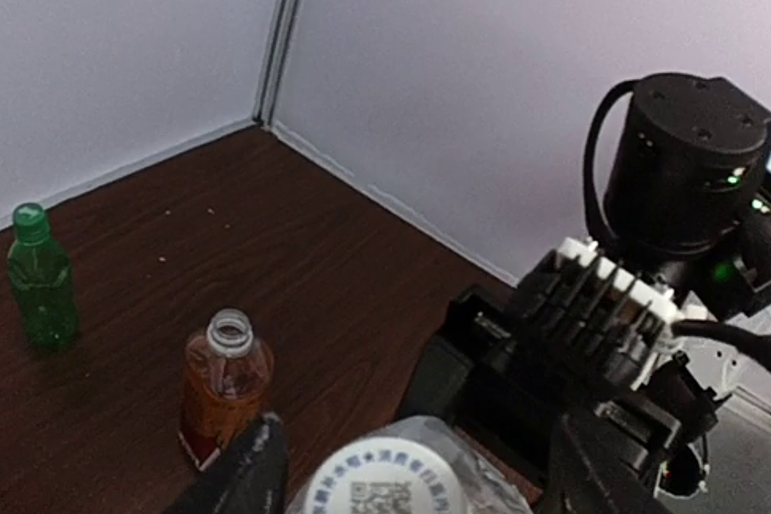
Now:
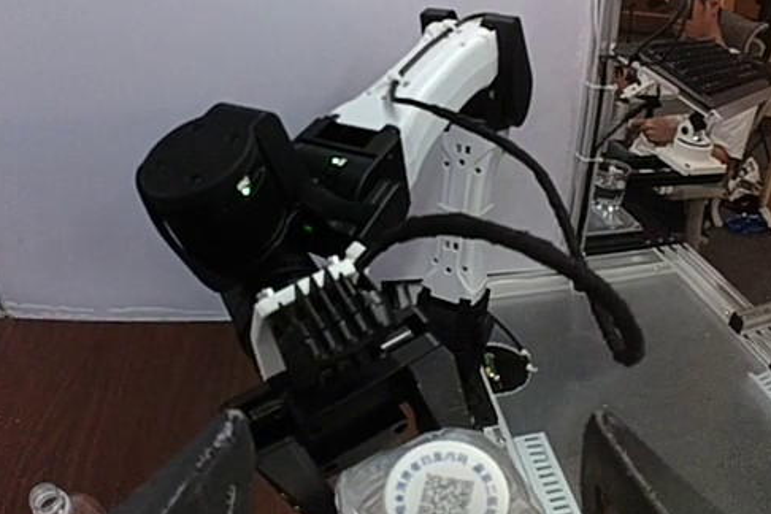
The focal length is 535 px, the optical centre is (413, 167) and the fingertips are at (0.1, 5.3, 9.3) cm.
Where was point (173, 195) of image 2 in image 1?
[675, 135]
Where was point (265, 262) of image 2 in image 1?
[657, 255]
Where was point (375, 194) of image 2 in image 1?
out of view
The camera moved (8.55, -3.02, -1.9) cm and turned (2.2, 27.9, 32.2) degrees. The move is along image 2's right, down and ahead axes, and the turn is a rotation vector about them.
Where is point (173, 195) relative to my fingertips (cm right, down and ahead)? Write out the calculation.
Same point in image 1: (675, 135)
Lens distortion: too large to triangulate
Depth by eye ≈ 20.7 cm
Right of the camera ≈ -9.9 cm
Down from the camera ≈ 1.2 cm
From the fingertips = (right, down, depth) - fingertips = (-9.9, 1.2, 20.7) - (0.1, 5.3, 9.3) = (-10.0, -4.1, 11.4) cm
Would closing now pinch that exact spot? no
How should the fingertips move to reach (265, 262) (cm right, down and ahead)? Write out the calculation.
Same point in image 1: (657, 255)
Lens distortion: too large to triangulate
Depth by eye ≈ 24.4 cm
Right of the camera ≈ -7.0 cm
Down from the camera ≈ 4.5 cm
From the fingertips = (right, down, depth) - fingertips = (-7.0, 4.5, 24.4) - (0.1, 5.3, 9.3) = (-7.1, -0.8, 15.1) cm
Would closing now pinch that exact spot? no
